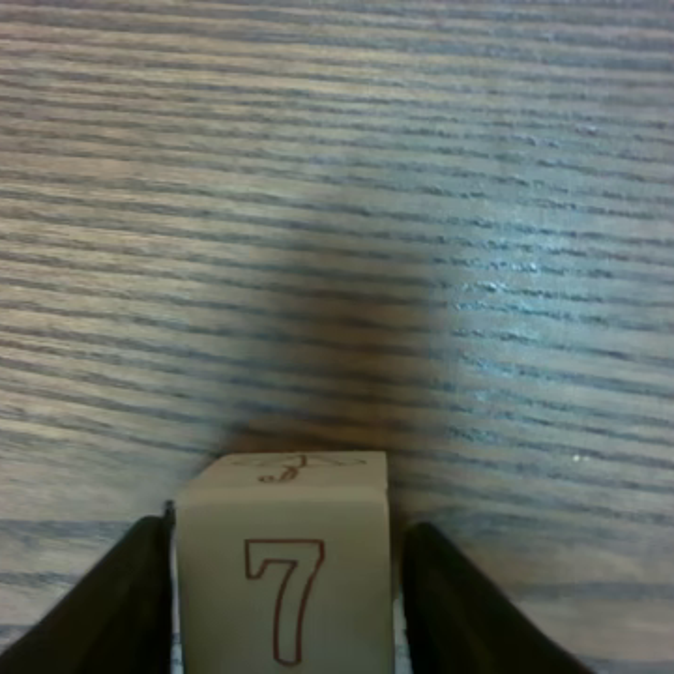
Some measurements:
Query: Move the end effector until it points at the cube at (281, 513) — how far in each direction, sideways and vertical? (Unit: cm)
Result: Left 0.3 cm, then up 1.7 cm.
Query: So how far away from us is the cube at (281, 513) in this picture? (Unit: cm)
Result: 7.9 cm.
